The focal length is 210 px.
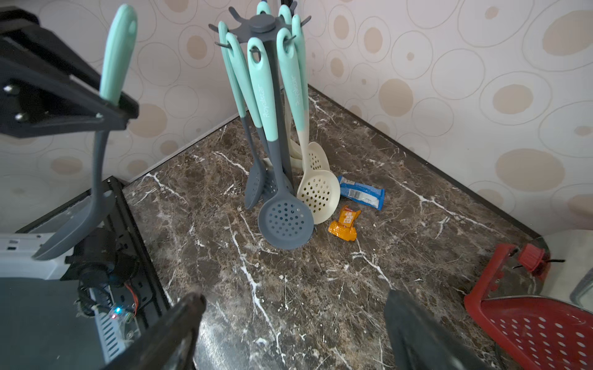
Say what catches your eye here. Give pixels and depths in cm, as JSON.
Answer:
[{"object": "orange wrapper", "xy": [345, 224], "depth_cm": 49.9}, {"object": "blue packet", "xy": [360, 194], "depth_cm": 53.6}, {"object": "rack", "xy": [262, 24], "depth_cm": 20.0}]

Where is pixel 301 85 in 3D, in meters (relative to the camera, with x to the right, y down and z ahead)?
(0.007, -0.103, 0.232)

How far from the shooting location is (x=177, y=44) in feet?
1.84

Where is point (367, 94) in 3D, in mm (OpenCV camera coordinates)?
(230, -269, 666)

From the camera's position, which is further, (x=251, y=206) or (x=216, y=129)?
(x=216, y=129)

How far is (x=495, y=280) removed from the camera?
0.39m

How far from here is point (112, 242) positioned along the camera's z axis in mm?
437

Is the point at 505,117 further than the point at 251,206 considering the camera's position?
Yes

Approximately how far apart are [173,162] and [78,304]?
38.3 centimetres

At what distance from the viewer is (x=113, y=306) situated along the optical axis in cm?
44.4

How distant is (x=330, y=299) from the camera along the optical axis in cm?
43.5

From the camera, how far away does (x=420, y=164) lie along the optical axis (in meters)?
0.59

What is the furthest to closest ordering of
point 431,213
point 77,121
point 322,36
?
1. point 322,36
2. point 431,213
3. point 77,121

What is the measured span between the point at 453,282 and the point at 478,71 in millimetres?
413

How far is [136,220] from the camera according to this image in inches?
22.17

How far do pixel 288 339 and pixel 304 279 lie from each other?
10.6cm

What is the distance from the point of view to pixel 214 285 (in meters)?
0.47

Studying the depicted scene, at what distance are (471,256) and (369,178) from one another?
0.28m
